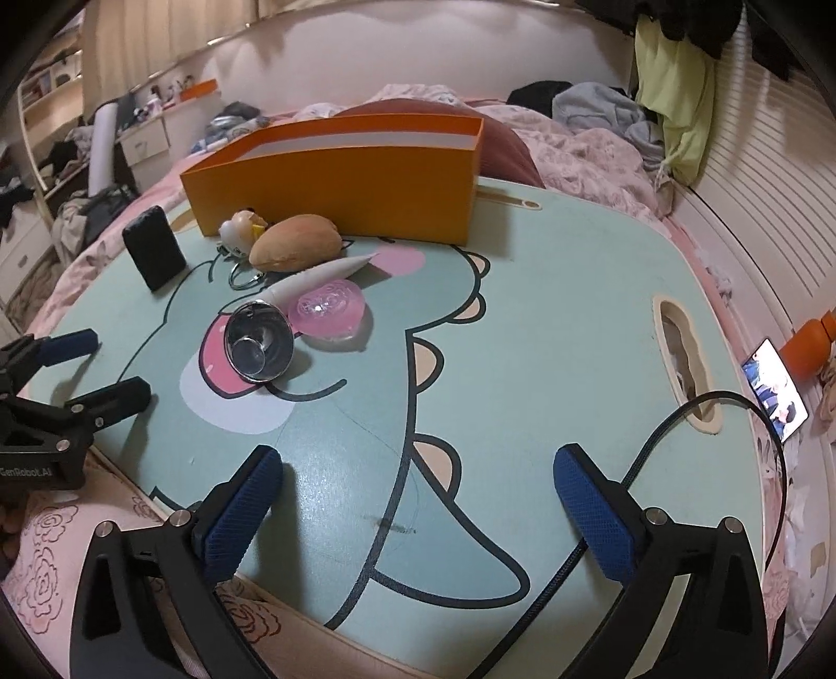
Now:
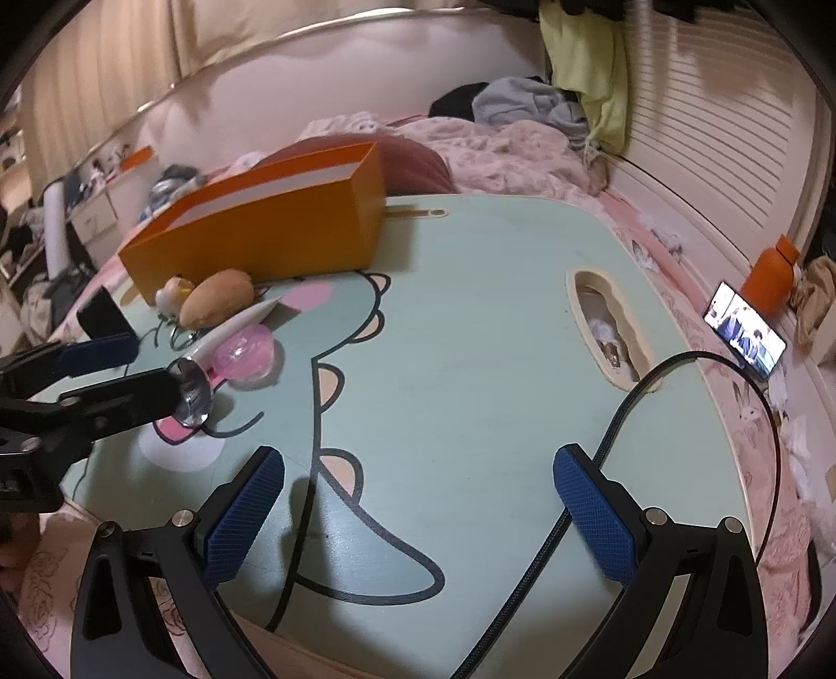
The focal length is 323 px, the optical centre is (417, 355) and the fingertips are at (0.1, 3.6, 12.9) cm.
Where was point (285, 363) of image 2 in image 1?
[373, 329]
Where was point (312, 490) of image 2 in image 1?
[402, 478]
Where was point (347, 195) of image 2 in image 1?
[463, 165]
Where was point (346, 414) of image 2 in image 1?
[445, 400]
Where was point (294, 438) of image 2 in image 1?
[382, 416]
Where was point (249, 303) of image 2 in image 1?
[334, 255]
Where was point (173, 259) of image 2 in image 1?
[241, 193]
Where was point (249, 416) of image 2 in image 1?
[328, 381]
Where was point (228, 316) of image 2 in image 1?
[309, 264]
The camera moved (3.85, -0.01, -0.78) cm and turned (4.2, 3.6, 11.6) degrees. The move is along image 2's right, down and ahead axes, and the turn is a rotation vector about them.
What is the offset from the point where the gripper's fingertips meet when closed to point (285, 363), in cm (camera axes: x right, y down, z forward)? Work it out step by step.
Match in image 1: (373, 329)
Lens distortion: too large to triangulate
Depth ≈ 16.2 cm
Right of the camera ≈ -7.0 cm
Down from the camera ≈ 0.4 cm
From the fingertips = (right, down, depth) - fingertips = (-7.0, 0.4, 16.2) - (0.1, 3.6, 12.9) = (-7.1, -3.2, 3.3) cm
Between the fingers? no
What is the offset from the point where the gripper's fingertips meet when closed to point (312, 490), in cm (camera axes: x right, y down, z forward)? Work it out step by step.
Match in image 1: (402, 478)
Lens distortion: too large to triangulate
Depth ≈ 11.4 cm
Right of the camera ≈ -4.1 cm
Down from the camera ≈ 5.3 cm
From the fingertips = (right, down, depth) - fingertips = (-4.1, 5.3, 11.4) - (0.1, 3.6, 12.9) = (-4.2, 1.7, -1.5) cm
Between the fingers? maybe
